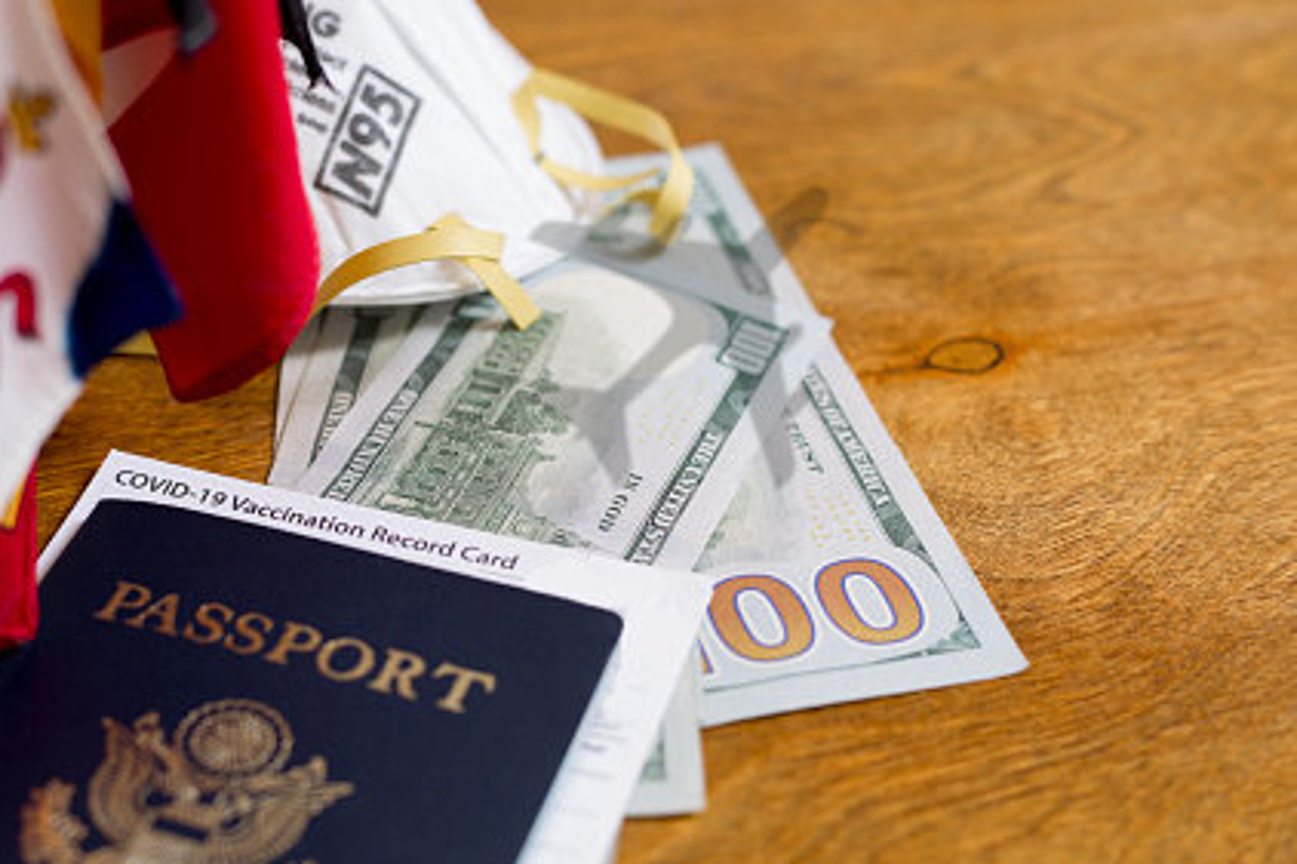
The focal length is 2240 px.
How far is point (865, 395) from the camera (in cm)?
38.9
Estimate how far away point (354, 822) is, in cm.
31.6
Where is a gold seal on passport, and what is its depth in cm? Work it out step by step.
Location: (185, 822)
Endpoints: (23, 859), (345, 782)
Size in pixels = √((345 − 23)² + (859 − 782)²) = 331 px
Physical size ≈ 4.7 cm
Depth = focal length × physical size / size in pixels = 2240 × 4.7 / 331 = 31.8 cm
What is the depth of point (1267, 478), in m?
0.374
